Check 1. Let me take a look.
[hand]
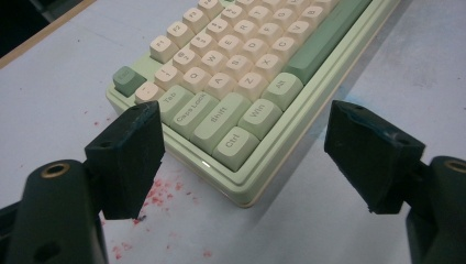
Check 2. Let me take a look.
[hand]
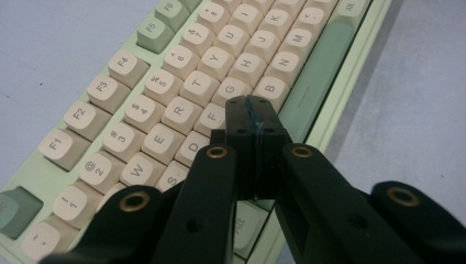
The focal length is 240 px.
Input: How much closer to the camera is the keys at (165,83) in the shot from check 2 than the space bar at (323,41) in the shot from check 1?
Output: 2.3 centimeters.
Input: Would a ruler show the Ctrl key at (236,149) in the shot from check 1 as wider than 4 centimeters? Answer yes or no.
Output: No.
